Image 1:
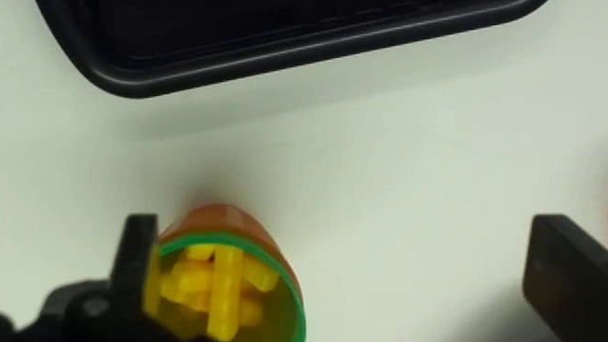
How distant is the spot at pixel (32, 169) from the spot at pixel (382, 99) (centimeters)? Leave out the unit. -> 19
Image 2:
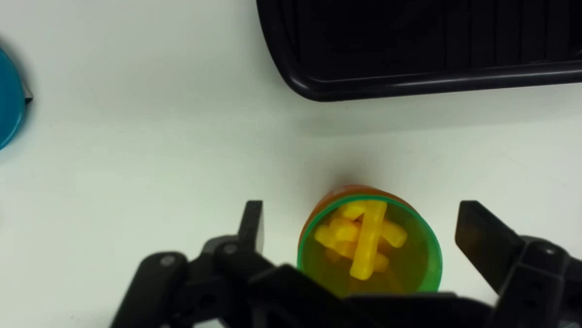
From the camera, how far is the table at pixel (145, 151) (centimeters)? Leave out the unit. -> 29
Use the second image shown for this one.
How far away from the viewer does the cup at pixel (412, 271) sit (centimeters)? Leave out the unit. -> 21
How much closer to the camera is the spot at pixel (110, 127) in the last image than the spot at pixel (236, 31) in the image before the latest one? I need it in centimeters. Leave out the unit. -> 5
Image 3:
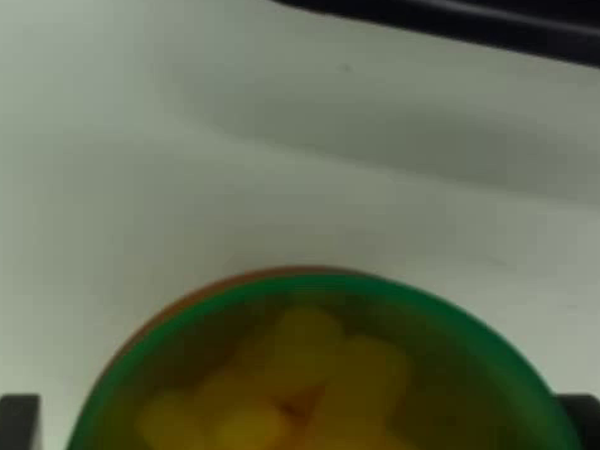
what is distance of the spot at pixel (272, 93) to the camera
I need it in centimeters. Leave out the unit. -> 23
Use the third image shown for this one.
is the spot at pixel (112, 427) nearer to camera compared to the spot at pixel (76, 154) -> yes
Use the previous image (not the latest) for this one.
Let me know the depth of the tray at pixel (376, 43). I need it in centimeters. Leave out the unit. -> 26
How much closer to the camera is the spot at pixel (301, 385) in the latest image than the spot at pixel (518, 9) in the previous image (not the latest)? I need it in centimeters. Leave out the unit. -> 9
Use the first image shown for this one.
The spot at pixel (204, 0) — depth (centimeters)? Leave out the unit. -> 33
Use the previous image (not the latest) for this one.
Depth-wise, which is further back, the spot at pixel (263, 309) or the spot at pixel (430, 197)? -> spot at pixel (430, 197)
